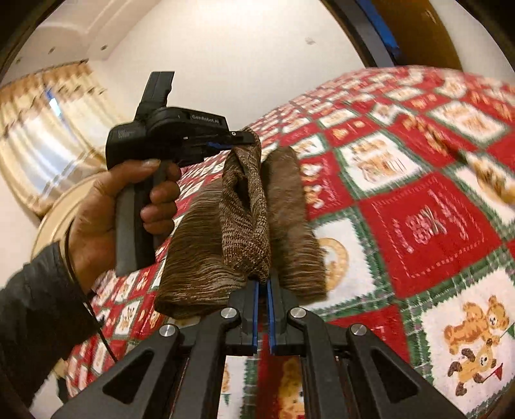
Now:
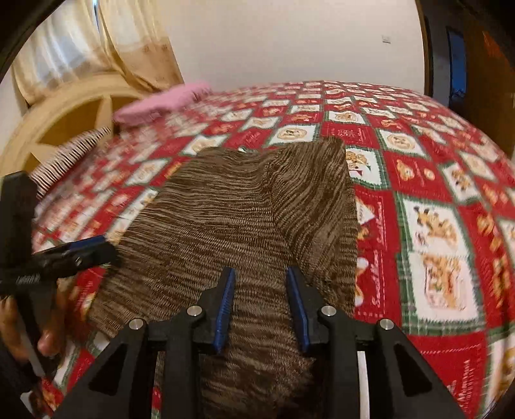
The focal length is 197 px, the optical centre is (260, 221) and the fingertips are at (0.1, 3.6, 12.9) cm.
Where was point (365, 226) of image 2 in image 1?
[315, 173]
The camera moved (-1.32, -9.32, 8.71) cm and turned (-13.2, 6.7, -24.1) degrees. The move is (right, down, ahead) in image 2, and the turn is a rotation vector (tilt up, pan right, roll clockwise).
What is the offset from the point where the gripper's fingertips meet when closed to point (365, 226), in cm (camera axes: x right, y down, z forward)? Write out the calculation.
In image 1: (315, 173)
Lens distortion: noticeable, but triangulation still works here
Corrected for the turn = (315, 173) rotated by (13.2, -6.7, 24.1) degrees = (319, 149)
Parallax in y = 149 - 226 = -77 px
Pixels from centre = 149 - 221 = -72 px
Depth = (focal length · move down - pixels from centre · move ahead) / parallax = (197 · (-9.32) - (-72) · 8.71) / (-77) = (-1836.04 - (-627.12)) / (-77) = -1208.92 / (-77) = 15.7 cm
Right of the camera ≈ 9.2 cm
Down from the camera ≈ 0.4 cm
Offset = (right, down, depth) - fingertips = (9.2, 0.4, 15.7) - (0.1, 3.6, 12.9) = (9.1, -3.2, 2.8) cm
Between the fingers? no
